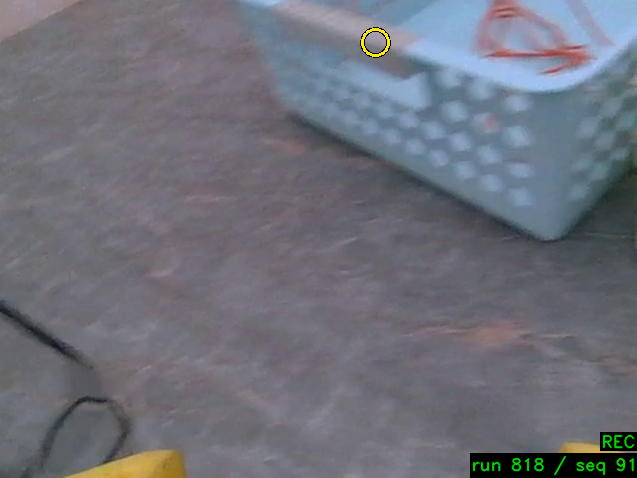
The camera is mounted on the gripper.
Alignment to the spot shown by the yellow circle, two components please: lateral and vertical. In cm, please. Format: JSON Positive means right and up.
{"right_cm": 0.3, "up_cm": 4.8}
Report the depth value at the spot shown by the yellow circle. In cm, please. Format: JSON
{"value_cm": 21.5}
